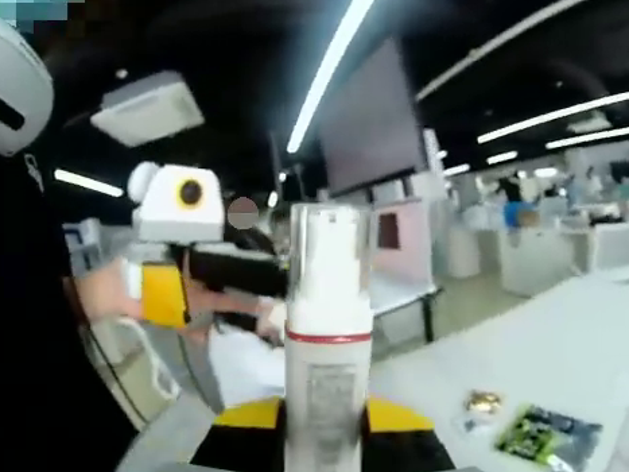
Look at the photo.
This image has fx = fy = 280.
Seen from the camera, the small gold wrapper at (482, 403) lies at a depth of 0.37 m.
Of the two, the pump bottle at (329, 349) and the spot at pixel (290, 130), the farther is the spot at pixel (290, 130).
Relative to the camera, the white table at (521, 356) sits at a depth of 0.46 m.
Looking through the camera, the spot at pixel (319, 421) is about 0.08 m away.
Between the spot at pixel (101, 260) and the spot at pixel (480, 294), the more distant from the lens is the spot at pixel (101, 260).
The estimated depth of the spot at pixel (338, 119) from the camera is 0.93 m.
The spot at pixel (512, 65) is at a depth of 2.39 m.
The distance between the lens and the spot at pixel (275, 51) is 2.30 m.
